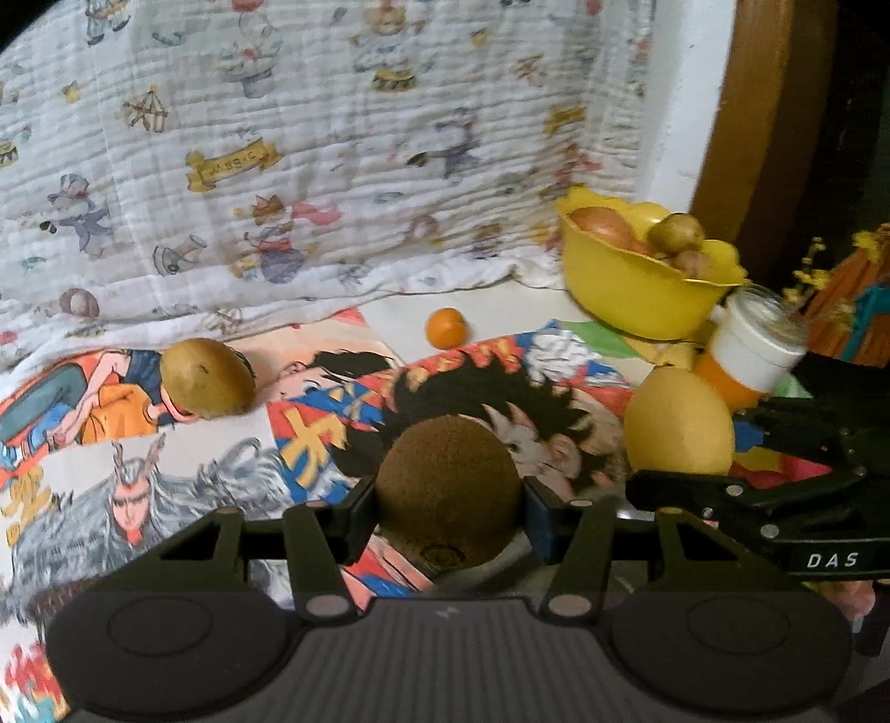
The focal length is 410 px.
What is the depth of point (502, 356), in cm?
33.3
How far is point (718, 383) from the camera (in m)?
0.307
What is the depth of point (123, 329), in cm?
26.0
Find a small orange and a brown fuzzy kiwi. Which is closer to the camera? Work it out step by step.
Small orange: pixel (446, 328), depth ≈ 32.7 cm
Brown fuzzy kiwi: pixel (448, 490), depth ≈ 13.3 cm
Compare the depths: 13.3 < 32.7
Closer to the camera: brown fuzzy kiwi
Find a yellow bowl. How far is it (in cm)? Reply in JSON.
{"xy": [629, 290], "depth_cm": 33.2}
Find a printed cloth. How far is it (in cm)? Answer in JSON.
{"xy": [278, 167], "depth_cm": 25.4}
